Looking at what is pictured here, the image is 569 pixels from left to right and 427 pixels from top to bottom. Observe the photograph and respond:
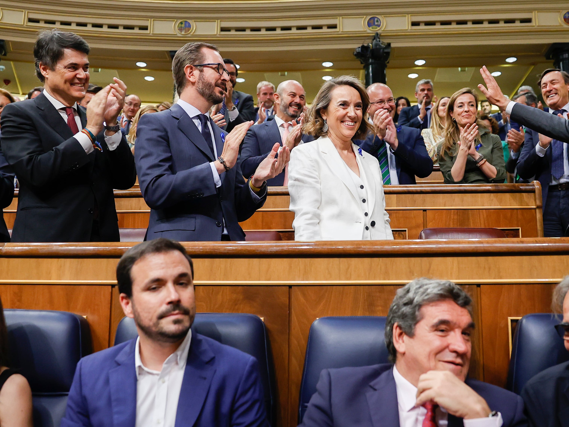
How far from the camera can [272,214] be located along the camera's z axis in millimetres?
3416

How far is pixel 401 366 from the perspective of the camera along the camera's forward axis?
1327mm

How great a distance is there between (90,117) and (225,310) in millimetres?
770

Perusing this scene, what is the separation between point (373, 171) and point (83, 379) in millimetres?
1183

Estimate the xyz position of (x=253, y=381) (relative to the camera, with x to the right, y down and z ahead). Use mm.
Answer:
(-71, 380, 1379)

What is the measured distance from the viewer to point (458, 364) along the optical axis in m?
1.26

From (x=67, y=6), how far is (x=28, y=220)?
632cm

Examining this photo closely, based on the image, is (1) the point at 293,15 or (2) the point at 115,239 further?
(1) the point at 293,15

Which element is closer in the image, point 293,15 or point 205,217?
point 205,217

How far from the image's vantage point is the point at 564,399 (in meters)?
1.28

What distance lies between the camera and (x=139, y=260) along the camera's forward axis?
1391mm

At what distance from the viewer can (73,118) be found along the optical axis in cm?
214

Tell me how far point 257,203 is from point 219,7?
19.9 ft

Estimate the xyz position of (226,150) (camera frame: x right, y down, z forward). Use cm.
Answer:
(-18, -19, 188)

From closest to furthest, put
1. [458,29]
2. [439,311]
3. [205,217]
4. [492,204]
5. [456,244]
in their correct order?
1. [439,311]
2. [456,244]
3. [205,217]
4. [492,204]
5. [458,29]

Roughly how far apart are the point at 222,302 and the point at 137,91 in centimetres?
841

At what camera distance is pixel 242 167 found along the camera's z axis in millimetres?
2726

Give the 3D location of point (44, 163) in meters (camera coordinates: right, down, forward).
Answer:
(-0.74, -0.15, 1.88)

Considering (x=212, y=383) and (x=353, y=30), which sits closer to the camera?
(x=212, y=383)

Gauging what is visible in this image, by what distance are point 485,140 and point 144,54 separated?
5.27 metres

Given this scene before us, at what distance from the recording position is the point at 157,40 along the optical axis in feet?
24.9

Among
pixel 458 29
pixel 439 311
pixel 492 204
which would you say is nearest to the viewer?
pixel 439 311

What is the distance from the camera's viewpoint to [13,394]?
1.37m
